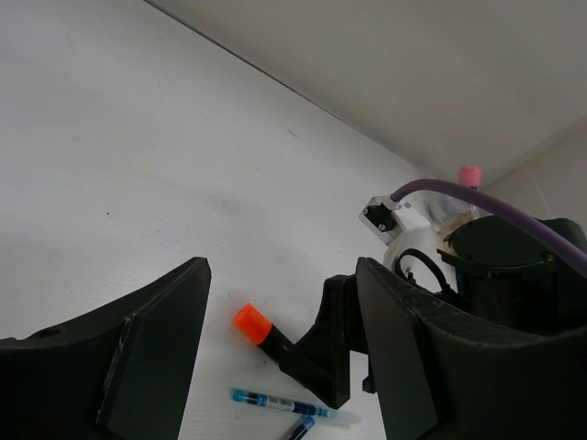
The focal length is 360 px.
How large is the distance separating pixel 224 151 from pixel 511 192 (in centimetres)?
79.5

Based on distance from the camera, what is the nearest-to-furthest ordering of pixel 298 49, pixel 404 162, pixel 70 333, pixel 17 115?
pixel 70 333 → pixel 17 115 → pixel 298 49 → pixel 404 162

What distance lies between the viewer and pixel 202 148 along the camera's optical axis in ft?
1.417

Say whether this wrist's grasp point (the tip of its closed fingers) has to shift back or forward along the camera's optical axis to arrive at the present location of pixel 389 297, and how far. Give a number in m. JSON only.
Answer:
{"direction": "back", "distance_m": 0.045}

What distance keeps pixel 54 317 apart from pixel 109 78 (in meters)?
0.273

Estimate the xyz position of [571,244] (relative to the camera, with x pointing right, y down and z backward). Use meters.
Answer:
(0.131, 0.009, -0.168)

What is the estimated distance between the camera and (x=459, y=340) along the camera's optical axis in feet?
0.213

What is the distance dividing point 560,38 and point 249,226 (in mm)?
634

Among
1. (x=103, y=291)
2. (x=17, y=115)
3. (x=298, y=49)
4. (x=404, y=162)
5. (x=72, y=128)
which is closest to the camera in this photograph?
(x=103, y=291)

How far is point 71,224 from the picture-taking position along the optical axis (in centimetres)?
29.3

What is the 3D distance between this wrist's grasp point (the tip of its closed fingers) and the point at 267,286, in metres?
0.245

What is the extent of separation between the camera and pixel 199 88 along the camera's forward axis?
486 mm

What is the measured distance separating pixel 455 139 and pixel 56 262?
0.793 meters

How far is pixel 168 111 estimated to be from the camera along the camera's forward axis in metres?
0.427

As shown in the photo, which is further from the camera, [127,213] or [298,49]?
[298,49]

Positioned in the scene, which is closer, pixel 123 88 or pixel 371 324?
pixel 371 324

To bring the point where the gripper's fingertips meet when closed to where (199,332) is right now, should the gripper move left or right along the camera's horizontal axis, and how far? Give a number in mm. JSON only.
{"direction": "left", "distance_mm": 30}

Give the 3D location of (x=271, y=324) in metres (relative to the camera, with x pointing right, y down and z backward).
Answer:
(-0.024, 0.096, -0.348)

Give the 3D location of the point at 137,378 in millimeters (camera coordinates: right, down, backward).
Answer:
(-36, 34, -80)

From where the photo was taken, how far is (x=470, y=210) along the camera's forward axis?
0.707 m

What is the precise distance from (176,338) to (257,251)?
0.297m

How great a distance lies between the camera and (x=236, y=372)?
0.317 metres

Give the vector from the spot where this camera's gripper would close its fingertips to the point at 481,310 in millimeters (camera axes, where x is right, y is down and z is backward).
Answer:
(113, 33, -56)

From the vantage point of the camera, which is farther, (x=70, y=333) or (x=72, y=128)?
(x=72, y=128)

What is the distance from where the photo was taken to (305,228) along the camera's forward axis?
0.476m

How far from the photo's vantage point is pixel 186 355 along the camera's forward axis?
0.385ft

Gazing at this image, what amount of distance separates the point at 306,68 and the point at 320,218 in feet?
0.994
